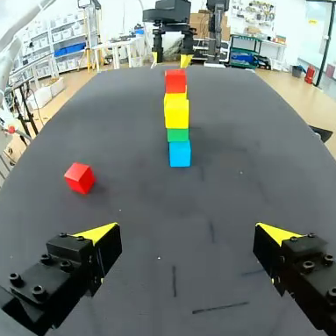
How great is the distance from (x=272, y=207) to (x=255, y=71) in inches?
160.75

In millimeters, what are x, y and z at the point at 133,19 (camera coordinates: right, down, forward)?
(-893, -3206, 3059)

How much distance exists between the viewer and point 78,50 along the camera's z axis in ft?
11.11

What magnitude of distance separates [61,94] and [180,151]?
134.14 inches

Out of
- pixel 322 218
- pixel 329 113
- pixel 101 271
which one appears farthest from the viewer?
pixel 329 113

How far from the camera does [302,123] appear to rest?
361 mm

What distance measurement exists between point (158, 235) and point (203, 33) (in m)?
4.00

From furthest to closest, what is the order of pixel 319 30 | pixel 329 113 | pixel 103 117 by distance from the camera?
1. pixel 319 30
2. pixel 329 113
3. pixel 103 117

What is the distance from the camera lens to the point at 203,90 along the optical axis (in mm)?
493

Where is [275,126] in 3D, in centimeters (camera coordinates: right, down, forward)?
(23.3, -9.0, 34.9)

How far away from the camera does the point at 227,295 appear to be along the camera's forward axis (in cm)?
14.5

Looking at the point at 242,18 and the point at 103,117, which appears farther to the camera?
the point at 242,18

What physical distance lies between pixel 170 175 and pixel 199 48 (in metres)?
3.72

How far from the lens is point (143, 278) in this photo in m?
0.17

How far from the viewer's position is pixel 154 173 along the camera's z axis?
270 mm

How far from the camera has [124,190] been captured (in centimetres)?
24.9

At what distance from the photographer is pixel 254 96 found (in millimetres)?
466

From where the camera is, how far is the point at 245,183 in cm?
24.5

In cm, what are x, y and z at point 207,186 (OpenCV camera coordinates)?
(5.3, 2.5, 24.7)

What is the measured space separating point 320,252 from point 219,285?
0.427ft

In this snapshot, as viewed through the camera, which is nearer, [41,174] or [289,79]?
[41,174]

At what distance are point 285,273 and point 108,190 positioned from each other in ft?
0.76
